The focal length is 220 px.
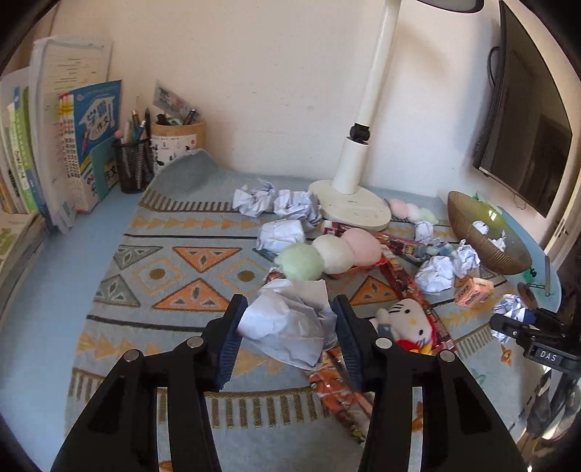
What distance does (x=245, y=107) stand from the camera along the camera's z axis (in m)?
0.34

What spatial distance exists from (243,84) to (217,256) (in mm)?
301

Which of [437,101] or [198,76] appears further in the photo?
[437,101]

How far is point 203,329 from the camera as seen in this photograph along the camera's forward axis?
0.18 meters

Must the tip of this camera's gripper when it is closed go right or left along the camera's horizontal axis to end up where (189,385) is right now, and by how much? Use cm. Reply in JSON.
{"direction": "left", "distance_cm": 2.9}

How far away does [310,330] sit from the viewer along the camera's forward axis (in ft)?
0.33

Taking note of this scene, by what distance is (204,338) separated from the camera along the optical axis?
75 mm

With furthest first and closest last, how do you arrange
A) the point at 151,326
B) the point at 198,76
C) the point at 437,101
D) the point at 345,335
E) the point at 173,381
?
the point at 437,101, the point at 198,76, the point at 151,326, the point at 345,335, the point at 173,381

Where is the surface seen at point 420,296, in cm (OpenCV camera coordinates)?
(15.6, 6.4, 22.5)

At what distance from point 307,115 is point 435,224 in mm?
334

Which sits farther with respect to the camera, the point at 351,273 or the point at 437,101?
the point at 437,101

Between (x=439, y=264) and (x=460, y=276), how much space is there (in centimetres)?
11.1

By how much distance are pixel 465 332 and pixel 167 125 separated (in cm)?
52.8

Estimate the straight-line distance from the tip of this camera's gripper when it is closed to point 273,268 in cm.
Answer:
10.7

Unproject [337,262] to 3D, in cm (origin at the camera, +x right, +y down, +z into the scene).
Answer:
(5.0, 2.0, 21.9)

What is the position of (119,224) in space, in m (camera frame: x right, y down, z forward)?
(-0.249, -0.027, 0.259)

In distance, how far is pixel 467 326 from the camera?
21.5 centimetres

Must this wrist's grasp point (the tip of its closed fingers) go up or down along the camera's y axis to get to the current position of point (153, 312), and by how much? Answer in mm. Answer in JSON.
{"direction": "down", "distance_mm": 32}

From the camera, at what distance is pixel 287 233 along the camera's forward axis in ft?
0.84

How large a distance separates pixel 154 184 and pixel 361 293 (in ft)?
1.05

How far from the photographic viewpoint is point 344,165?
14.53 inches

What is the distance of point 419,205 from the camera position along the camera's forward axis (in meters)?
0.47

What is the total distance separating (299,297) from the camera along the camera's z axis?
116mm

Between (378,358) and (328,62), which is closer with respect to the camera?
(378,358)

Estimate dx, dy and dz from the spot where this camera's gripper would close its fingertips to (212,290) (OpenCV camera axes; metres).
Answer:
(-0.076, 0.014, 0.082)

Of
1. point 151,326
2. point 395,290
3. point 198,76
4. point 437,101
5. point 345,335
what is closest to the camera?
point 345,335

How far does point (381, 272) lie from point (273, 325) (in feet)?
0.72
